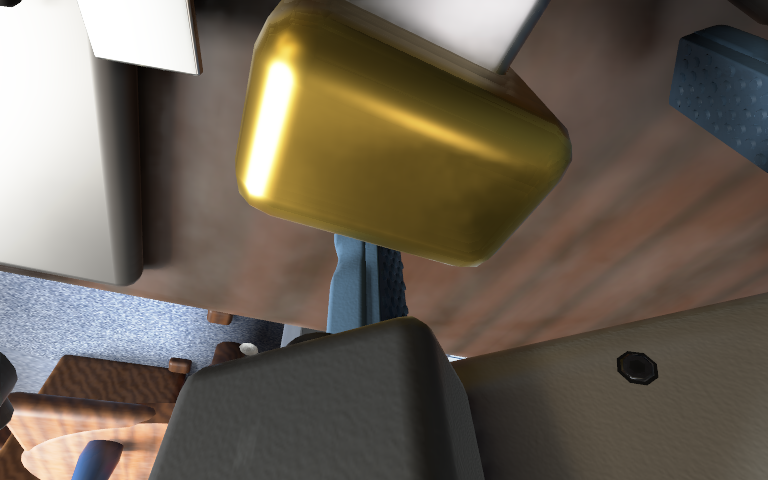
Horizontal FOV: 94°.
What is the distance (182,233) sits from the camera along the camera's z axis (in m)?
0.171

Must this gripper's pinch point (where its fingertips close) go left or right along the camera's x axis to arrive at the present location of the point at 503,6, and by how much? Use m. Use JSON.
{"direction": "right", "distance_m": 0.018}

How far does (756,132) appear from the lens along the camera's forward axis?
3.50 inches

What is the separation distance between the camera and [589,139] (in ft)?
0.482

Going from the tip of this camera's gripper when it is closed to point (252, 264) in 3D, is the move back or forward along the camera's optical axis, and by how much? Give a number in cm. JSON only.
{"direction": "forward", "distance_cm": 5.4}

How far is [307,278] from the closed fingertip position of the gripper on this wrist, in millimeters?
89

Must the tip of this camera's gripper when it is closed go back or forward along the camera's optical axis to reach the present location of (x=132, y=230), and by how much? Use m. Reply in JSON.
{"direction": "forward", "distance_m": 0.020}

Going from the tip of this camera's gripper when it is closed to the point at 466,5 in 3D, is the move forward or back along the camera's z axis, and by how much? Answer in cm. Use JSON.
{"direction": "back", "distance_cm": 7.9}

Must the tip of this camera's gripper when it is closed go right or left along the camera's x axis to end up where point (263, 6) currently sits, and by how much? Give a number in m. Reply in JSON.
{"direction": "left", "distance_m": 0.038}

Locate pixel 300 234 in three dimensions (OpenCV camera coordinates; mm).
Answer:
(-41, -3, 175)

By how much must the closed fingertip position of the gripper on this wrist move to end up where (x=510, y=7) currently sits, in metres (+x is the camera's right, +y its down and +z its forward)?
(0.019, -0.012, -0.078)

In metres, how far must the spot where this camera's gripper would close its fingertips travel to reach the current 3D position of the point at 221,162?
0.069

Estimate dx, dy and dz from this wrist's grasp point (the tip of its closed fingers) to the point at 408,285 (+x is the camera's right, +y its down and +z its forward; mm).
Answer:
(13, 51, 72)

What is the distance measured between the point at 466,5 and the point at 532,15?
0.011 metres

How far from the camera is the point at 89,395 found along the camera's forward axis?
1.597 m

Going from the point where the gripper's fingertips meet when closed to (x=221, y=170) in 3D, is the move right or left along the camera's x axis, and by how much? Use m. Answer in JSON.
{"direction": "left", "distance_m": 0.069}

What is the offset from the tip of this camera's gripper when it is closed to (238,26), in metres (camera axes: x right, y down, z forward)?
(-0.047, -0.043, -0.021)

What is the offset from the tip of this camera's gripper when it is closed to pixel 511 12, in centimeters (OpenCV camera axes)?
(1.9, -1.1, -7.8)

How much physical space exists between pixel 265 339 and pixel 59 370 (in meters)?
0.923
